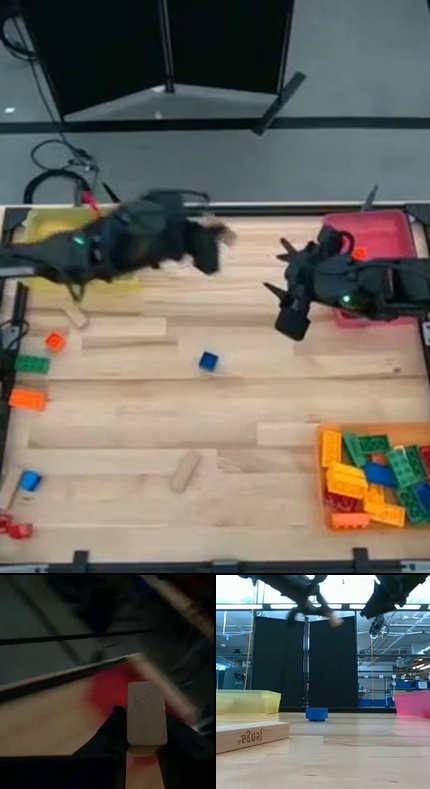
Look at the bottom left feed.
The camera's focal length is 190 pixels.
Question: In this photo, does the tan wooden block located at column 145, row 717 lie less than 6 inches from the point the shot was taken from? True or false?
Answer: True.

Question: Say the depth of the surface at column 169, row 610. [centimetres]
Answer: The camera is 364.1 centimetres from the surface at column 169, row 610.

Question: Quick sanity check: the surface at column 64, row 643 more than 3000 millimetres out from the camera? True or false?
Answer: False.

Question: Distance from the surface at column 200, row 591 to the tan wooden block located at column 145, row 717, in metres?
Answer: It comes to 3.808 metres.

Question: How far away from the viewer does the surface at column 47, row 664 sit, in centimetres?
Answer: Its depth is about 173.3 centimetres.

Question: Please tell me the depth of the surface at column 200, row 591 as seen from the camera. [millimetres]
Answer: Depth: 3164 millimetres.

